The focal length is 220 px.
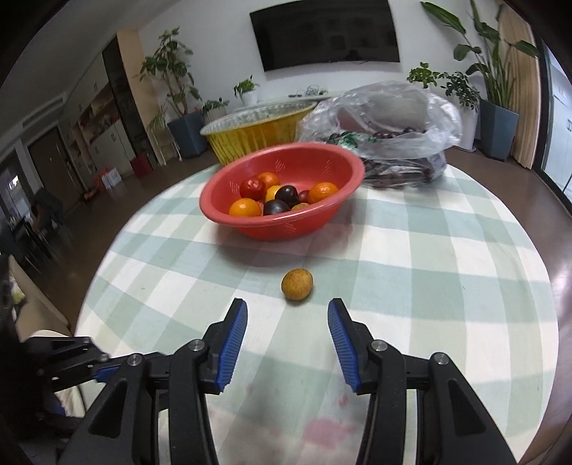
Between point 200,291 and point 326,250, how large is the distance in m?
0.139

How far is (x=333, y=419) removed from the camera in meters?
0.111

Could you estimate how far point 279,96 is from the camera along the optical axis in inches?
75.60

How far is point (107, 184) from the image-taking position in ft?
8.946

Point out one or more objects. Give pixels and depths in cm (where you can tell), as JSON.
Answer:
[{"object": "dark wall screen", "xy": [321, 32]}, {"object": "red bowl", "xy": [250, 225], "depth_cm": 18.5}, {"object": "gold foil tray", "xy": [257, 136], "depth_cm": 32.9}, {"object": "pinkish stain", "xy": [321, 429], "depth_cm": 10.7}, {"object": "red fruit", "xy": [252, 189], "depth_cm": 24.5}, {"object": "clear plastic bag", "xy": [386, 118]}]

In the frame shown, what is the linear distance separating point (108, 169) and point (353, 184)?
444.6 centimetres

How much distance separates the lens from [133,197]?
6.589ft

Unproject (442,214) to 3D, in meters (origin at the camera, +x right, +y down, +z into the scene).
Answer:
(0.199, -0.044, 0.226)

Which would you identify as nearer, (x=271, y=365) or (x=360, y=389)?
(x=360, y=389)

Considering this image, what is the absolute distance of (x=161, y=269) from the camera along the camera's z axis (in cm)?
25.2

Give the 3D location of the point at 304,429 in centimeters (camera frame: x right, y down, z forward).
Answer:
(1.2, 12.0, 10.9)

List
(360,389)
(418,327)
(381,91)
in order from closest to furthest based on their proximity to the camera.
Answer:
1. (360,389)
2. (418,327)
3. (381,91)

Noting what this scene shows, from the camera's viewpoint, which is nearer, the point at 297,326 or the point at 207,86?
the point at 297,326

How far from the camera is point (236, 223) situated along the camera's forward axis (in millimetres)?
188

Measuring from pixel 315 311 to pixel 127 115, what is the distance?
3.645m

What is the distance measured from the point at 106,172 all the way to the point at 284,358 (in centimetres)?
438.0

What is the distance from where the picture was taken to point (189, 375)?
2.40 inches

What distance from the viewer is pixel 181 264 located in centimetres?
25.0
